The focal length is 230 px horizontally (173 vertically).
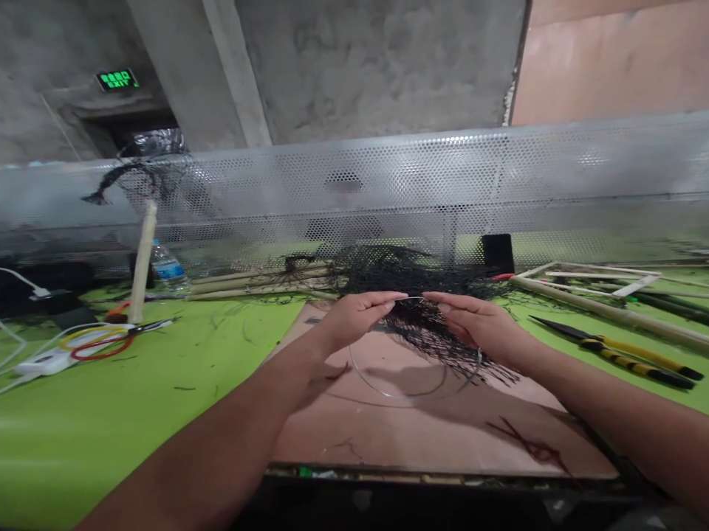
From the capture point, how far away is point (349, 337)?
283 mm

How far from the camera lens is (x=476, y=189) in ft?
5.844

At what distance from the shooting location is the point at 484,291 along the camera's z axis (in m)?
0.546

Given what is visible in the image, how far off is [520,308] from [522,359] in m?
0.310

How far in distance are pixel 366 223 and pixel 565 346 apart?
4.582 feet

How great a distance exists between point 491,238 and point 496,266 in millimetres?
113

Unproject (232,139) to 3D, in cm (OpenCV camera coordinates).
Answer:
(-94.4, -130.6, 187.8)

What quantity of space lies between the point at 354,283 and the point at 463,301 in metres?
0.371

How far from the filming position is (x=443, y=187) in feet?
5.804

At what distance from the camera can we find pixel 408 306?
21.53 inches

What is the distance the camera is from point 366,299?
0.314 meters

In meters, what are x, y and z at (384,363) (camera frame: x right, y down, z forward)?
(0.050, 0.213, 0.377)

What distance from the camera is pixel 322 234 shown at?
5.280 feet

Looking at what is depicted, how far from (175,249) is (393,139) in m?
2.005

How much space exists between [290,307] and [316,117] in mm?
2304

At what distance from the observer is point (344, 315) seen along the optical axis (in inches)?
11.66

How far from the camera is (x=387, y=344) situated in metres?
0.426

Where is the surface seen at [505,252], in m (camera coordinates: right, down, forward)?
(0.451, -0.052, 0.667)
